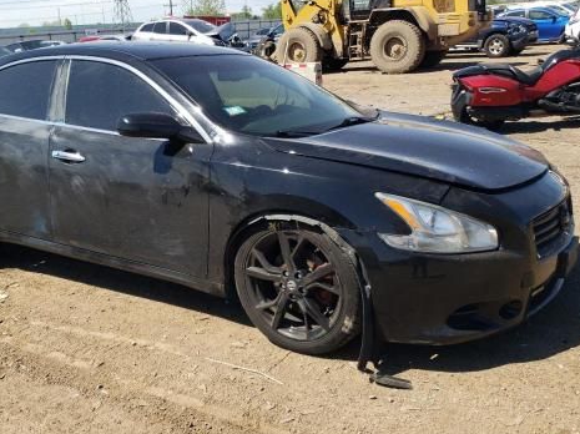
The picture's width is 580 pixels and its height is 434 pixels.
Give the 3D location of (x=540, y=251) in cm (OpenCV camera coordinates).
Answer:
(119, 16, 331)

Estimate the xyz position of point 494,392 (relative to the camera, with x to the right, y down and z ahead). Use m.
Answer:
(0.92, 0.79, 3.10)

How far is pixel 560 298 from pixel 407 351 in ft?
3.61

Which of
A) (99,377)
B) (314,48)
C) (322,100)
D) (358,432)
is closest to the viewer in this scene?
(358,432)

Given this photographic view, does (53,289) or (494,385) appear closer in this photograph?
(494,385)

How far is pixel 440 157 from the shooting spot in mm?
3446

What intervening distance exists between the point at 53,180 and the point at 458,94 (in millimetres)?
6565

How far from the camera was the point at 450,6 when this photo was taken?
19451 mm

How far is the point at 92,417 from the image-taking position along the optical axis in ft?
9.90

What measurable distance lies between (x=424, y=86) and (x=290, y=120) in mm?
12709

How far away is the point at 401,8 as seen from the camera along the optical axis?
19.5 meters

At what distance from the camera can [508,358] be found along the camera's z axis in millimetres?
3365

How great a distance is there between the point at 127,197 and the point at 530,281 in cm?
217

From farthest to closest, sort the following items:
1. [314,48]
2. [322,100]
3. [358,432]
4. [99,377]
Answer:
1. [314,48]
2. [322,100]
3. [99,377]
4. [358,432]

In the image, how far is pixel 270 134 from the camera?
12.0 feet

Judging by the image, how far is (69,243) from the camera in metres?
4.17

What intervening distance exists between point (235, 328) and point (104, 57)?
1.85 m

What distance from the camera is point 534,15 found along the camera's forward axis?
29.1 m

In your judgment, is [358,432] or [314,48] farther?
[314,48]

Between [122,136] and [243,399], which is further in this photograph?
[122,136]

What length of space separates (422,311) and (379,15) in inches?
719

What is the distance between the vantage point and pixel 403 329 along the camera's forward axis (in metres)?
3.18

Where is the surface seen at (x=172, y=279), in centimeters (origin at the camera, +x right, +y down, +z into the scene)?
(-67, 36, 381)
